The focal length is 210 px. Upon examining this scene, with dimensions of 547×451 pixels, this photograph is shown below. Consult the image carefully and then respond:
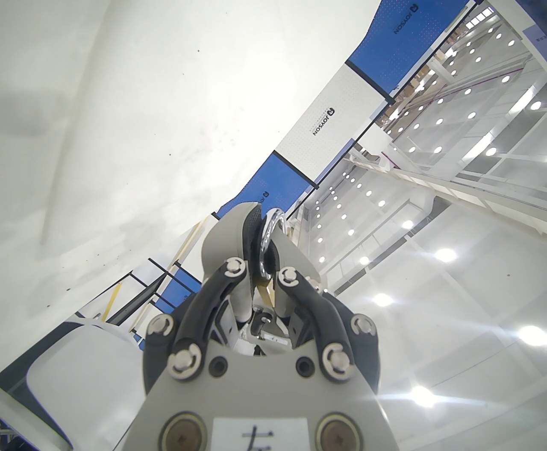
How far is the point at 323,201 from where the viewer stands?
507.33 inches

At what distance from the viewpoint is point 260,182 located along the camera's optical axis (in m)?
3.46

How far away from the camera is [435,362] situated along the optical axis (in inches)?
223.53

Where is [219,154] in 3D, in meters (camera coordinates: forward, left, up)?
(0.258, 0.059, 0.091)

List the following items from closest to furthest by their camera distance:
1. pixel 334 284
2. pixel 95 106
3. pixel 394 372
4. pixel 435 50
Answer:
pixel 95 106 < pixel 435 50 < pixel 394 372 < pixel 334 284

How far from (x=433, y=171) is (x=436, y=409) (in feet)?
27.84

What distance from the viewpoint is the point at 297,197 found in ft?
11.10

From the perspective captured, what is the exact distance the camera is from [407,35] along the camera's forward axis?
2278mm

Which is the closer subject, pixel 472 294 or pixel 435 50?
pixel 435 50

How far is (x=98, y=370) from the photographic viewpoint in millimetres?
349

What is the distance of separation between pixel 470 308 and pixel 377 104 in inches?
258.95

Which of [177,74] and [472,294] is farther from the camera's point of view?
[472,294]

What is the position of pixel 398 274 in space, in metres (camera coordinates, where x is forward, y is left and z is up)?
(8.171, -5.389, -1.967)

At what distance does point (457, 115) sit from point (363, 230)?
21.286ft

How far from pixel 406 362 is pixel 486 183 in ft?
21.46

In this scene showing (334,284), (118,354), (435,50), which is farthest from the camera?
(334,284)

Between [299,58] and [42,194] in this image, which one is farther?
[299,58]

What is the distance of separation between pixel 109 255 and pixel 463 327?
8.35m

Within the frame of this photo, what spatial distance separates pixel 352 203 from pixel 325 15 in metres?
12.27

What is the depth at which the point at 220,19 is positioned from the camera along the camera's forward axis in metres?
0.10

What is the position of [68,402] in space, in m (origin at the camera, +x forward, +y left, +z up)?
(0.295, 0.326, -0.291)

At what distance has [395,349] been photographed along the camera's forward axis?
692.9cm

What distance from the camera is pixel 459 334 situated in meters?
5.45
